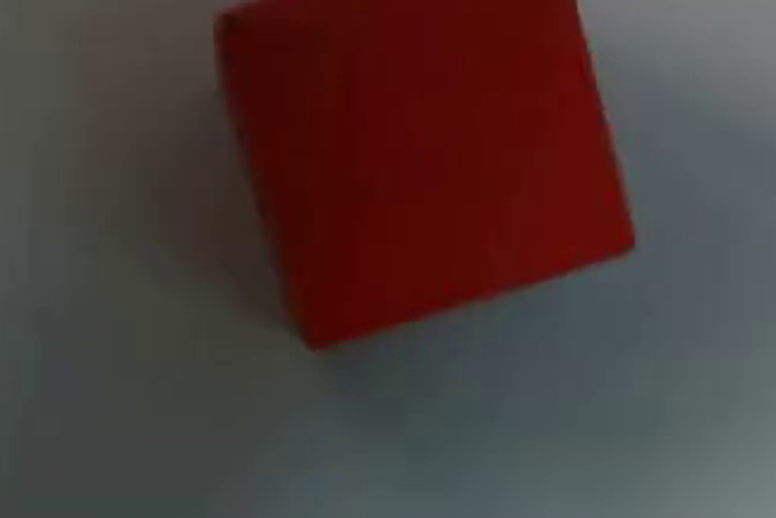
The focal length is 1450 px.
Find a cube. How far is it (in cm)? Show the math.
Position in the image: (427, 128)
Endpoints: (253, 181), (595, 80)
Size in pixels = √((595 - 253)² + (181 - 80)²) = 357 px
Actual size ≈ 5.1 cm
Distance = focal length · actual size / size in pixels = 1450 · 5.1 / 357 = 20.7 cm
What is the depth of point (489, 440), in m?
0.264
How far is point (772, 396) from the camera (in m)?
0.267
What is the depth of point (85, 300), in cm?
25.6
